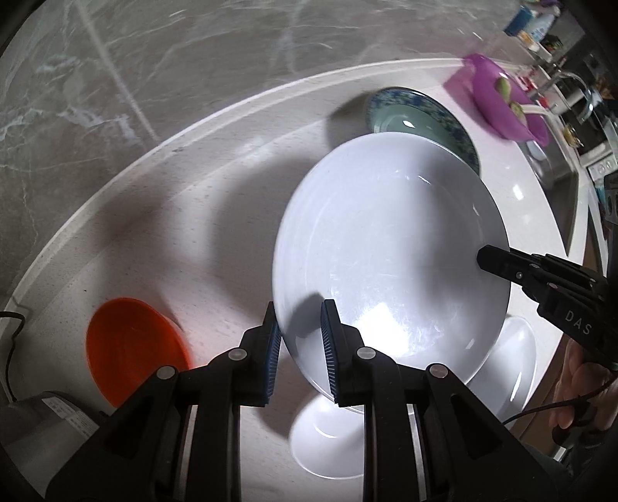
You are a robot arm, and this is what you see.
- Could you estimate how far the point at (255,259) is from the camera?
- Somewhere near 21.7 cm.
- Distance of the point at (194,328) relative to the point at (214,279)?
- My estimate is 5.3 cm.
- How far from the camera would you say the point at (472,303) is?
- The camera is 17.2 cm from the point at (472,303).
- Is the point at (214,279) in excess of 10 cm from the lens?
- Yes.
